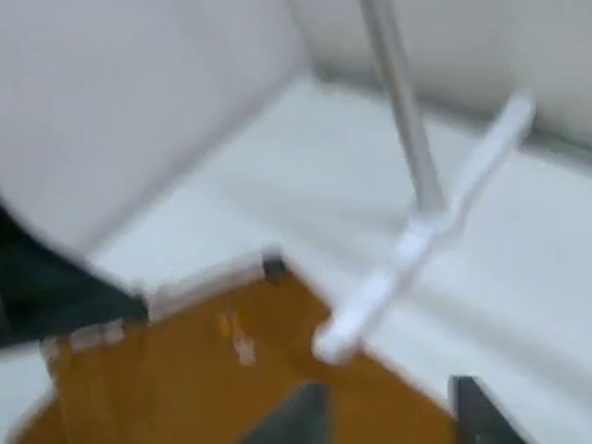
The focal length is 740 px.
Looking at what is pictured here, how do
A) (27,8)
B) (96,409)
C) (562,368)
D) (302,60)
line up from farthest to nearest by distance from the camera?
(302,60), (27,8), (96,409), (562,368)

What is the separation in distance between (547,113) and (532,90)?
0.03m

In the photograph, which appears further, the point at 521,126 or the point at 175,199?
the point at 175,199

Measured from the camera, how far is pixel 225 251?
2.747 ft

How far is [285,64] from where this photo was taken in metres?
1.04

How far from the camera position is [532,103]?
30.15 inches

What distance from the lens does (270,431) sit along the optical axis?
110 millimetres

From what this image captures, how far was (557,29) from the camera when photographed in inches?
26.53

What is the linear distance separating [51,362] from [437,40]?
20.70 inches

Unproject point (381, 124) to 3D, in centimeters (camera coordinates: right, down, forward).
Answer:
(10.3, -11.5, 89.6)

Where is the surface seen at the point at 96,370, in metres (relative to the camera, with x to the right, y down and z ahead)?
(-0.182, 0.138, 0.709)

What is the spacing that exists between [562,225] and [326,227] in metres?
0.25

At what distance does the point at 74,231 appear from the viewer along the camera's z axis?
923mm

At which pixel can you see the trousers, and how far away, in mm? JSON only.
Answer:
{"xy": [190, 409], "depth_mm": 653}

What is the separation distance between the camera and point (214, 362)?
2.255 ft

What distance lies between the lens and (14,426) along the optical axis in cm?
77.2

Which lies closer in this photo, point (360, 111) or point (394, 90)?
point (394, 90)

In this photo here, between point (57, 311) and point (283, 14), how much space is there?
0.73m
